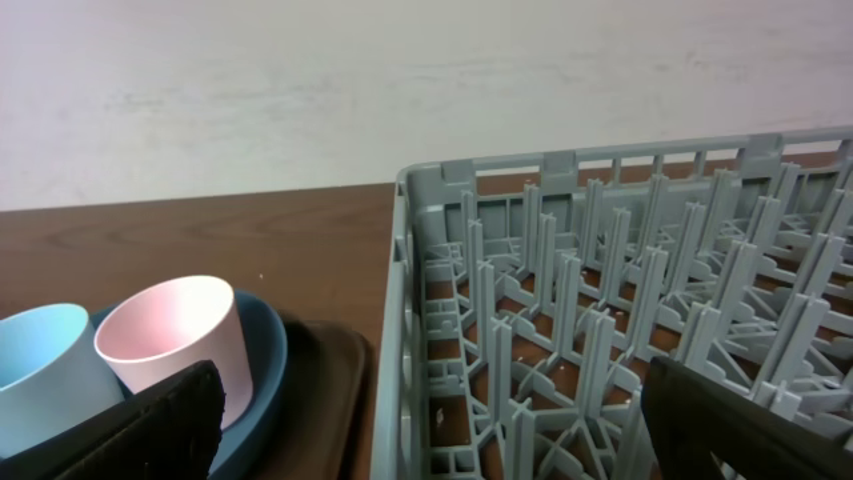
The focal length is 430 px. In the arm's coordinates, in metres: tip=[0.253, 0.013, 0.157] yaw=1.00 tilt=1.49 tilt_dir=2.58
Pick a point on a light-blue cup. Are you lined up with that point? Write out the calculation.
Light-blue cup: at (57, 379)
Where the gripper would land if it went straight down: below the picture
Error right in the picture ≈ -0.206 m
Error up in the picture ≈ 0.096 m
Picture right, in the arm's axes = (cos(yaw), sin(yaw)) = (cos(1.00), sin(1.00)) = (0.540, 0.841)
Picture up, in the arm's axes = (-sin(yaw), cos(yaw)) = (-0.841, 0.540)
Move = error right × picture right + error up × picture up = -0.206 × (0.540, 0.841) + 0.096 × (-0.841, 0.540) = (-0.192, -0.121) m
New position = tip + move = (0.253, 0.013) + (-0.192, -0.121) = (0.061, -0.108) m
Distance to move = √((-0.192)² + (-0.121)²) = 0.227 m
Lined up (within 0.02 m)? 0.227 ≥ 0.02, so no
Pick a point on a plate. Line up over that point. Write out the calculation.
Plate: at (253, 322)
Where the gripper would land if it went straight down: below the picture
Error right in the picture ≈ -0.141 m
Error up in the picture ≈ 0.183 m
Picture right, in the arm's axes = (cos(yaw), sin(yaw)) = (cos(1.00), sin(1.00)) = (0.540, 0.841)
Picture up, in the arm's axes = (-sin(yaw), cos(yaw)) = (-0.841, 0.540)
Move = error right × picture right + error up × picture up = -0.141 × (0.540, 0.841) + 0.183 × (-0.841, 0.540) = (-0.230, -0.020) m
New position = tip + move = (0.253, 0.013) + (-0.230, -0.020) = (0.023, -0.007) m
Distance to move = √((-0.230)² + (-0.020)²) = 0.231 m
Lined up before moving (within 0.02 m)? 0.231 ≥ 0.02, so no
